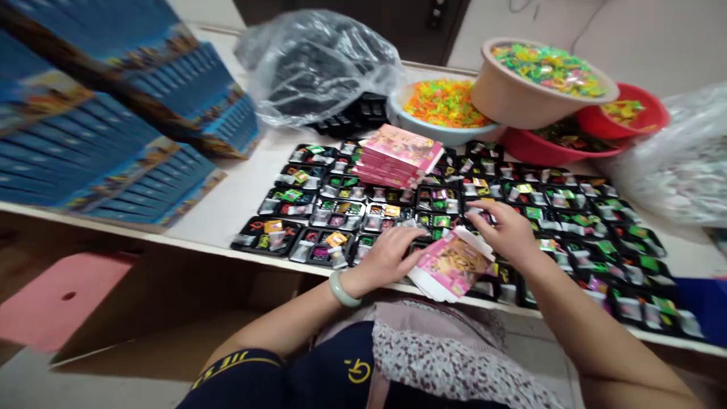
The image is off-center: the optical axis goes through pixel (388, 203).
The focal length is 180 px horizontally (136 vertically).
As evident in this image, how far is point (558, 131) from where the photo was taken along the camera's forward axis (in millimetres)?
525

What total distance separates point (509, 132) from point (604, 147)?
9.69 inches

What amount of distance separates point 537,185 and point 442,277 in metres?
0.44

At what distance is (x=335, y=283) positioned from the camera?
26.7 centimetres

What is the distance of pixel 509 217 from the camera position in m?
0.26

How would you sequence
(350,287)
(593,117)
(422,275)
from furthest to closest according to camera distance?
1. (593,117)
2. (422,275)
3. (350,287)

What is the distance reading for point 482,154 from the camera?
561 mm

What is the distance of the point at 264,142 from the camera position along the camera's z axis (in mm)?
528

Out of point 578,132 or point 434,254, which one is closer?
point 434,254

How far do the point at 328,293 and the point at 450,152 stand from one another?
1.840ft

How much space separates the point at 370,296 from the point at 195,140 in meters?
0.62

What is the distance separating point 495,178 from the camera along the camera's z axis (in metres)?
0.51

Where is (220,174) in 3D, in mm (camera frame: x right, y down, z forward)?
(-416, -94, 447)

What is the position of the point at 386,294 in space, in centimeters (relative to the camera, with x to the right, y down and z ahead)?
(-0.3, 23.9, 35.5)

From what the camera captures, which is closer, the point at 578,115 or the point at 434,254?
the point at 434,254

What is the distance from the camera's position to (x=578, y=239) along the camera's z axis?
1.467ft

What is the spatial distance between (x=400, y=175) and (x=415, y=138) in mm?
102

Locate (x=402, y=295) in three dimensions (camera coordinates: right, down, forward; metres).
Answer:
(0.029, 0.245, 0.363)

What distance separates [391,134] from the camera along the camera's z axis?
1.176ft

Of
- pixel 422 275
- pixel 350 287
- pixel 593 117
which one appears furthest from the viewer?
pixel 593 117

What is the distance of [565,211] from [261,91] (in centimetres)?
90.4

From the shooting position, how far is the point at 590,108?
0.46m

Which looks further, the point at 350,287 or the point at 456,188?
the point at 456,188
